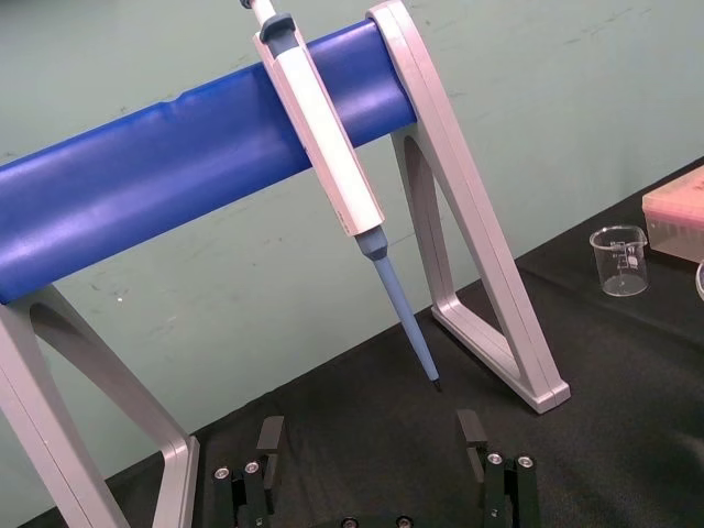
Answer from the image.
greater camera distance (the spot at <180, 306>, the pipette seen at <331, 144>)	The spot at <180, 306>.
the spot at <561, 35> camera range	722 millimeters.
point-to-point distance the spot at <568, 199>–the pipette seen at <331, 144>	726 millimeters.
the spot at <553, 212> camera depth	812 millimeters.
